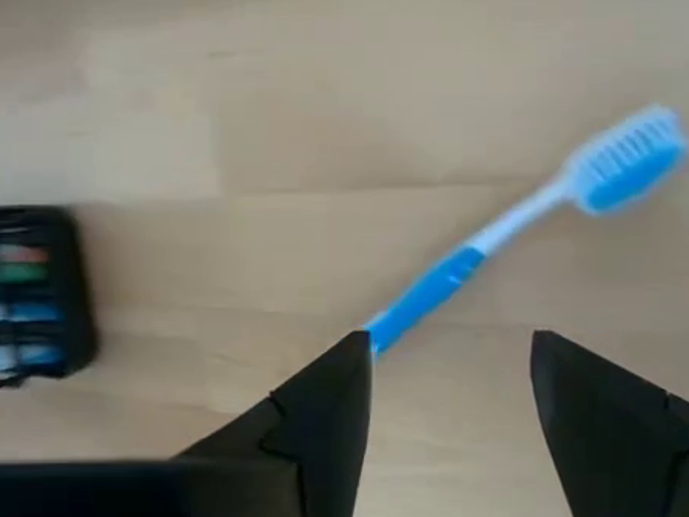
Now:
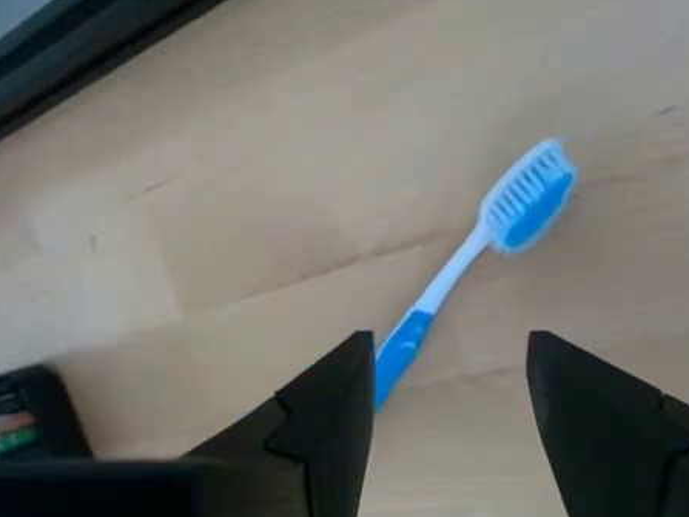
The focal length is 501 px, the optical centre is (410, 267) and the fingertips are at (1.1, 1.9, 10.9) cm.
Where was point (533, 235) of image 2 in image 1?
[621, 200]
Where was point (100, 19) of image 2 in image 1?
out of view
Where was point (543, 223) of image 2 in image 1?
[635, 190]
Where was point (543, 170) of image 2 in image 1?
[653, 138]
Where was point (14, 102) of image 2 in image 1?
out of view
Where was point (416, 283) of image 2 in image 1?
[478, 220]
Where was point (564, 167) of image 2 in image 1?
[677, 140]
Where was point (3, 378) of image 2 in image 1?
[18, 211]
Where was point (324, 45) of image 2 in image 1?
out of view
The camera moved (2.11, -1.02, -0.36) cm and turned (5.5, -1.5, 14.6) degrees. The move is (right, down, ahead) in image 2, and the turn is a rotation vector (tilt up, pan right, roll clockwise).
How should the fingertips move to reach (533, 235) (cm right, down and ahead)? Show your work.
Same point in image 1: (621, 200)
Lens distortion: small
Without the rotation = (621, 200) rotated by (-5.5, 1.5, -14.6) degrees = (616, 195)
Parallax in x = 616 − 533 = 83 px
Pixels from centre = 616 − 410 = 206 px
Depth = (focal length × move right − pixels from centre × move ahead) / parallax = (501 × 2.11 − 206 × (-0.36)) / 83 = (1057.11 − (-74.16)) / 83 = 1131.27 / 83 = 13.6 cm
Right of the camera = (x − centre x) × depth / focal length = (533 − 410) × 13.6 / 501 = 3.3 cm
Down from the camera = (y − centre y) × depth / focal length = (235 − 267) × 13.6 / 501 = -0.9 cm
From the fingertips = (right, down, depth) − fingertips = (3.3, -0.9, 13.6) − (1.1, 1.9, 10.9) = (2.2, -2.8, 2.7) cm
If I closed now, would that point be between the fingertips? no
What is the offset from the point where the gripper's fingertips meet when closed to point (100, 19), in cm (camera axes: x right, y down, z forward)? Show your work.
Same point in image 1: out of view, so can't triangulate
Depth ≈ 16.7 cm
Right of the camera ≈ -10.5 cm
Down from the camera ≈ -8.4 cm
From the fingertips = (right, down, depth) − fingertips = (-10.5, -8.4, 16.7) − (1.1, 1.9, 10.9) = (-11.6, -10.3, 5.8) cm
If I closed now, would that point be between the fingertips? no
